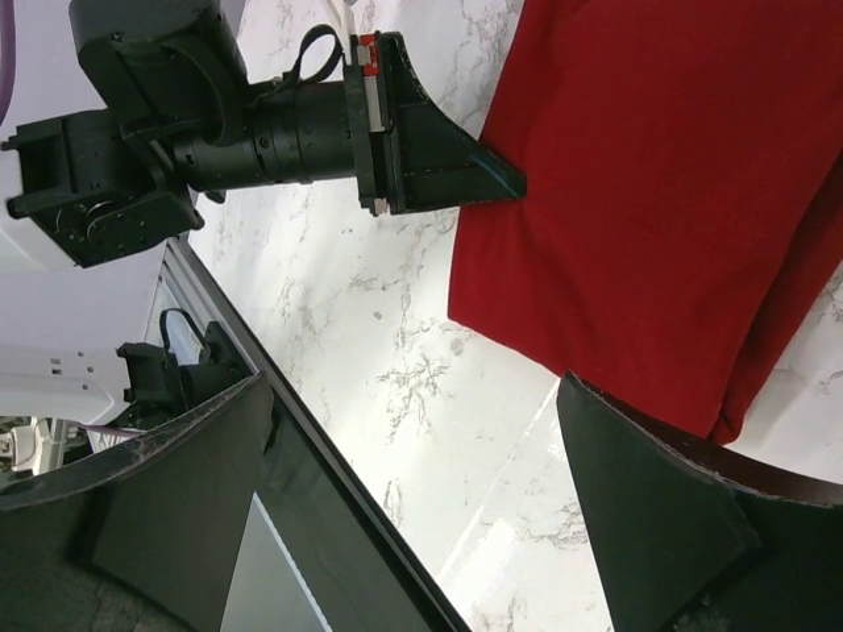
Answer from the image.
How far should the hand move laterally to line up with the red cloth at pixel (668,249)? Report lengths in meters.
0.128 right
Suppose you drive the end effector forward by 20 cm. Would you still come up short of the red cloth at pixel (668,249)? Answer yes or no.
No
